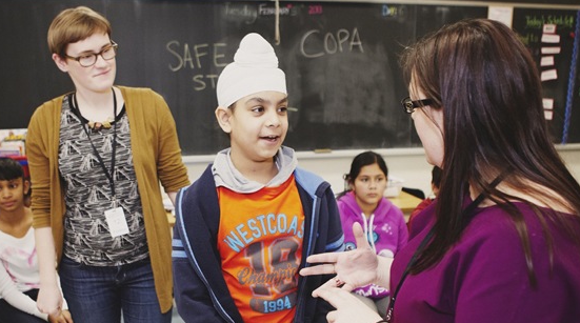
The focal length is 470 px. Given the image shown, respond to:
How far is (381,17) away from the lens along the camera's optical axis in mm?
3859

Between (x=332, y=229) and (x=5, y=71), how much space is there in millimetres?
3037

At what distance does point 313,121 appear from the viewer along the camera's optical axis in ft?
12.8

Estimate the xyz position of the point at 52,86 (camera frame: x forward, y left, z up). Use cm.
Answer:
(338, 175, 55)

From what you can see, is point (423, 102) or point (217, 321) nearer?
point (423, 102)

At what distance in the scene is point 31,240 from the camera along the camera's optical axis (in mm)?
2225

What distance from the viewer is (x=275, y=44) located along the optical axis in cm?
369

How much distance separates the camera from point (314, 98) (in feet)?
12.7

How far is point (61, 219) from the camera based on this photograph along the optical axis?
5.21 ft

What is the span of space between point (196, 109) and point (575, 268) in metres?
3.18

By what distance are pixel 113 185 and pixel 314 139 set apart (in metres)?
2.51

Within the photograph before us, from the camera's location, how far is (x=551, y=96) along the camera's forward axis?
440cm

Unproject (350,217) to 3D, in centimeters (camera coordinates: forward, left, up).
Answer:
(266, -33, -31)

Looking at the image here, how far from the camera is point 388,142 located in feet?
13.4

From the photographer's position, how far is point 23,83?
3345mm

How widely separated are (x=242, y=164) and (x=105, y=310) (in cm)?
75

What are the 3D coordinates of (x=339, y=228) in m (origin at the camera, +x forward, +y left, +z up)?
(1.41, -0.15, -0.20)

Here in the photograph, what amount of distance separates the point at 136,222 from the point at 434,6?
3272mm

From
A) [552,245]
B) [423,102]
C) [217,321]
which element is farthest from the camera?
[217,321]

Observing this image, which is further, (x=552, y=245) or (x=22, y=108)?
(x=22, y=108)

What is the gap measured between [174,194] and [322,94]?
7.72 ft

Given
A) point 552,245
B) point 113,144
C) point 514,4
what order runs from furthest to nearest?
point 514,4 → point 113,144 → point 552,245

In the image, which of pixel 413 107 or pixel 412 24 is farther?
pixel 412 24
